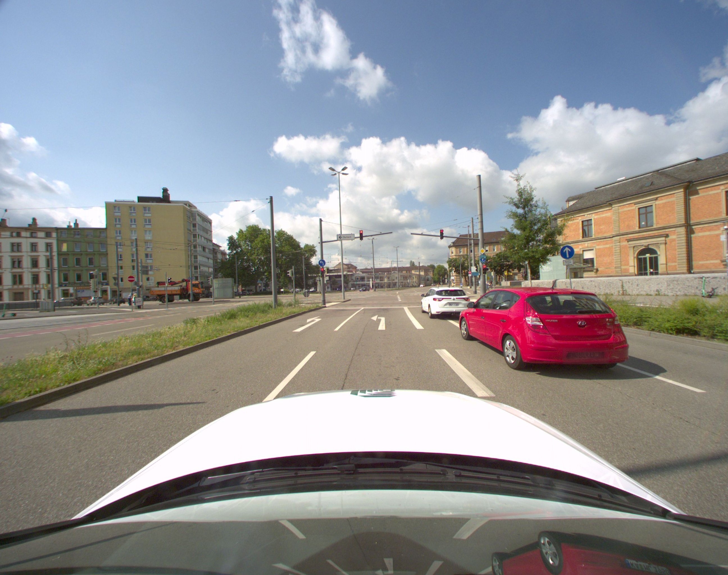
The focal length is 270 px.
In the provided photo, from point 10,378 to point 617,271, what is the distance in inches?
1870

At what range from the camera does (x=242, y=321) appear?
38.6ft

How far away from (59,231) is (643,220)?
107725 millimetres

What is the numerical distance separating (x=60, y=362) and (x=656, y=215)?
47.0 m

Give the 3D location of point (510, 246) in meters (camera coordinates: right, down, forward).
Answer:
(8.24, -2.24, 15.88)

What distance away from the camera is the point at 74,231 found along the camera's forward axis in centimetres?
6075

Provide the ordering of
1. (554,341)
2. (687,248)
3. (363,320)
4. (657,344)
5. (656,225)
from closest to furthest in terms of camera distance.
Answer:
(554,341), (657,344), (363,320), (687,248), (656,225)

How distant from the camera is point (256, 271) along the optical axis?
75.4m

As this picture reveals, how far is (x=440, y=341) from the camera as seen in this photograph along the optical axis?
7382mm

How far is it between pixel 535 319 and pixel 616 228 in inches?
1631

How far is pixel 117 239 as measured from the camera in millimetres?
62605

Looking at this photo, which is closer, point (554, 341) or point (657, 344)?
point (554, 341)

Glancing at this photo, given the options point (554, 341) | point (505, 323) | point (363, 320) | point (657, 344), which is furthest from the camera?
point (363, 320)

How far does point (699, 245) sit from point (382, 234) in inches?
1330

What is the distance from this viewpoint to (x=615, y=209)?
33978mm

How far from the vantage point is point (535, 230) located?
15.3 meters

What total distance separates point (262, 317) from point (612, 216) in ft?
143

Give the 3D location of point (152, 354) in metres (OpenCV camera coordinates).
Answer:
(-4.66, 1.46, 5.85)

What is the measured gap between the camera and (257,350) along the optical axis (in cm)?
658

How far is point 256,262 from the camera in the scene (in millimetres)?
73963

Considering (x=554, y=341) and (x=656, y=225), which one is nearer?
(x=554, y=341)

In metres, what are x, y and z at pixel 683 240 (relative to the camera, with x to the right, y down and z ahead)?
(33.37, -4.80, 28.94)

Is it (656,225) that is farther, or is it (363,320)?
(656,225)
